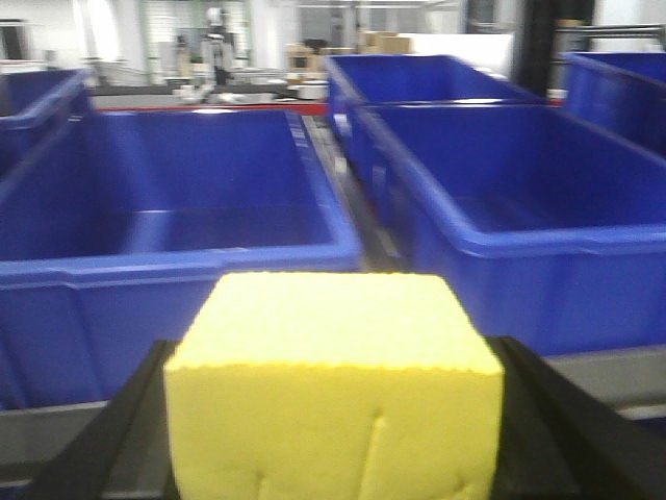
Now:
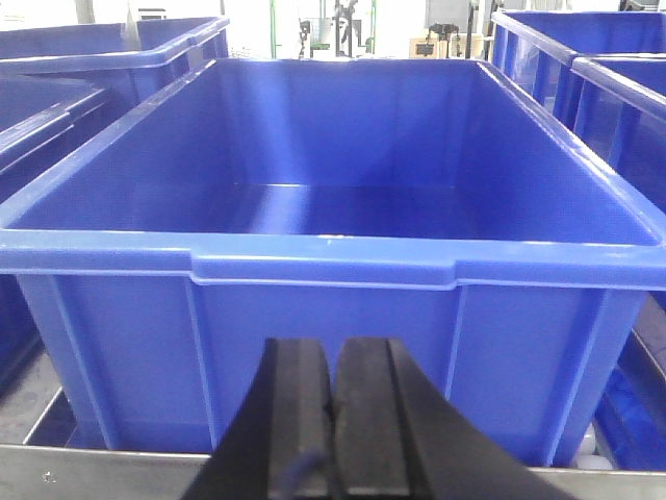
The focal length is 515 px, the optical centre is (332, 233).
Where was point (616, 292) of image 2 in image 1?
hidden
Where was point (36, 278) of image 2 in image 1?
out of view
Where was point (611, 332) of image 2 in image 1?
hidden
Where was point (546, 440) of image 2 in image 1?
hidden
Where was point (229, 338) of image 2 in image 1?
[96, 322]
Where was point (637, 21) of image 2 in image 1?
[430, 62]
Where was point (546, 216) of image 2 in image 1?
[314, 226]
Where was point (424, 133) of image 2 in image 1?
[259, 164]
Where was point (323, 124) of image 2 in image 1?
[177, 161]
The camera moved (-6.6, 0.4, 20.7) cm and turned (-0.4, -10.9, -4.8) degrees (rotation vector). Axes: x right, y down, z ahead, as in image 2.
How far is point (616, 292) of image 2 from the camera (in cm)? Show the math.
Same point in image 1: hidden, so can't triangulate
Estimated depth ≈ 24.7 cm
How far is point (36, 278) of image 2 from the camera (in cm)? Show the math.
Same point in image 1: out of view, so can't triangulate
Estimated depth ≈ 26.5 cm
